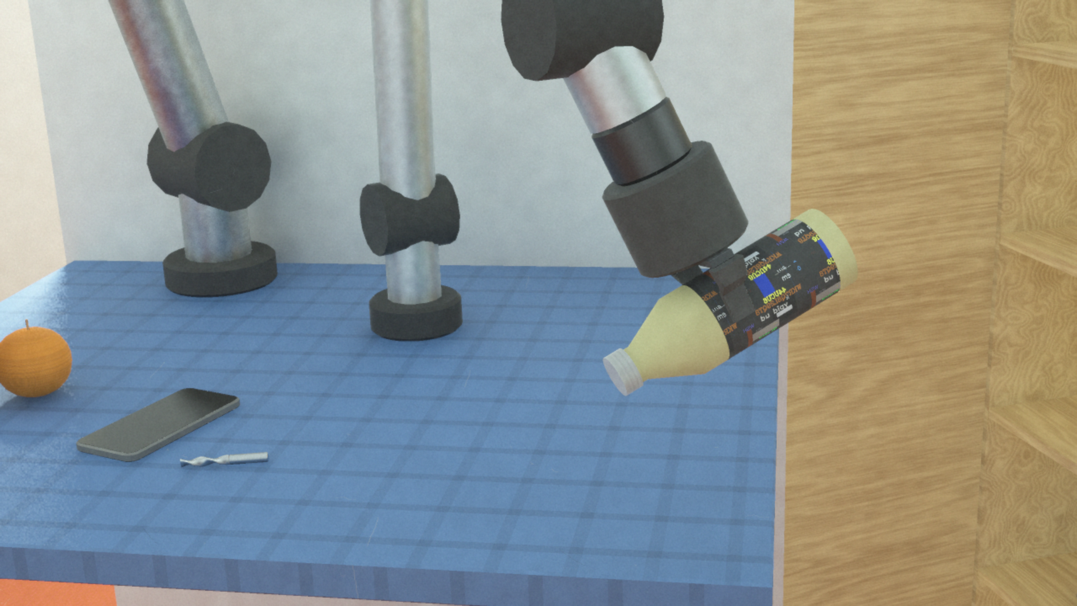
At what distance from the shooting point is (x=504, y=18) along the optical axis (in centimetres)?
90.6

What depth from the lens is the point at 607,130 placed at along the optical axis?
2.941 ft

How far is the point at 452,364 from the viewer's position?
1.340 m

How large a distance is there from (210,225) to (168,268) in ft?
0.239

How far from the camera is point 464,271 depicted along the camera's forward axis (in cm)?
164.6

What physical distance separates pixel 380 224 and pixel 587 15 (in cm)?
56.4

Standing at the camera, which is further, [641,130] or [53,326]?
[53,326]

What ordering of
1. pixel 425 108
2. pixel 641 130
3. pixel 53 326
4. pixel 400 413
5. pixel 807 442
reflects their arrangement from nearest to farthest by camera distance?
1. pixel 641 130
2. pixel 400 413
3. pixel 425 108
4. pixel 53 326
5. pixel 807 442

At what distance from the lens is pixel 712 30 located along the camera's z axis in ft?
5.037

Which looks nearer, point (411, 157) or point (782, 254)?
point (782, 254)

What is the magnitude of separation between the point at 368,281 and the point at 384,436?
47.3cm

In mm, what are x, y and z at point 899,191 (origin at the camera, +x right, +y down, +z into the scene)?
(452, -140, 1718)

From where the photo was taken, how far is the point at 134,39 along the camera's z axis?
1.491m

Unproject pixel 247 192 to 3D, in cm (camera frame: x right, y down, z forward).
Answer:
(-33.5, -12.7, 157.9)

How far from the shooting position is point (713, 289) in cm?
92.4

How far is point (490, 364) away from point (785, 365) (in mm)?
458

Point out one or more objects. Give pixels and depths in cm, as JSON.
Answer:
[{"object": "phone", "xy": [157, 424], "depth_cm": 119.7}]

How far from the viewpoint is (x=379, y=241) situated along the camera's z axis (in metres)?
1.392
